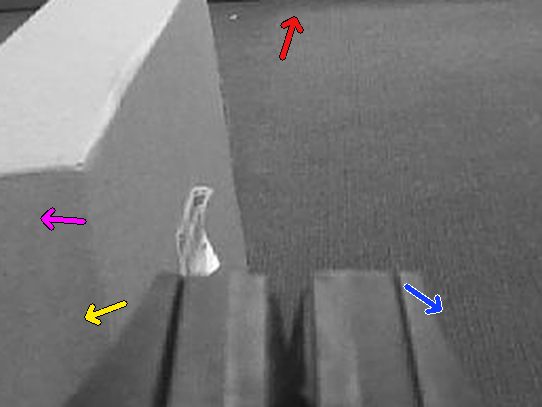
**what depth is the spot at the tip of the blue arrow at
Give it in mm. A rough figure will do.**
458

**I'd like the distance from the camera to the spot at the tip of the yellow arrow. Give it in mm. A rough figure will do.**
231

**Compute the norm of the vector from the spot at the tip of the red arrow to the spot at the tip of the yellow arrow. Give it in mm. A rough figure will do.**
685

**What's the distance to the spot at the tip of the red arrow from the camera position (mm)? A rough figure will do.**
890

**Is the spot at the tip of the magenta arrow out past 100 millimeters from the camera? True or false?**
True.

